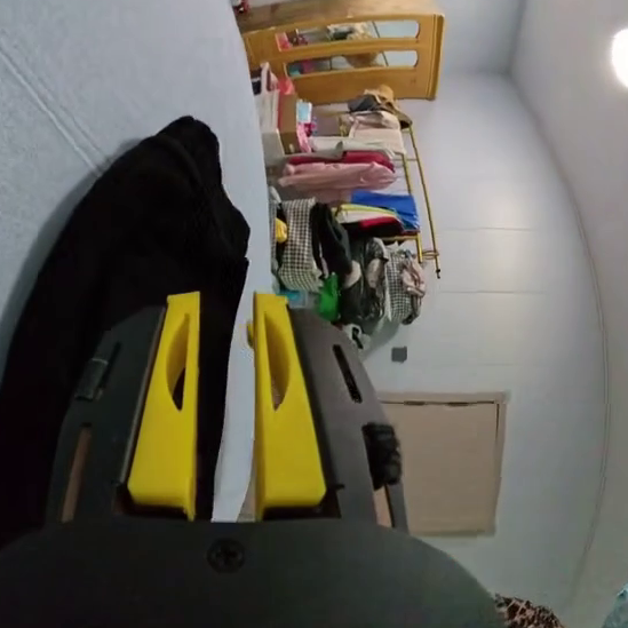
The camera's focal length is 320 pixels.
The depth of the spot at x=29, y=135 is 5.0 inches.
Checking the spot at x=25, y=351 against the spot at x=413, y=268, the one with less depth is the spot at x=25, y=351.
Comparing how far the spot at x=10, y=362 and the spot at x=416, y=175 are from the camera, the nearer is the spot at x=10, y=362.
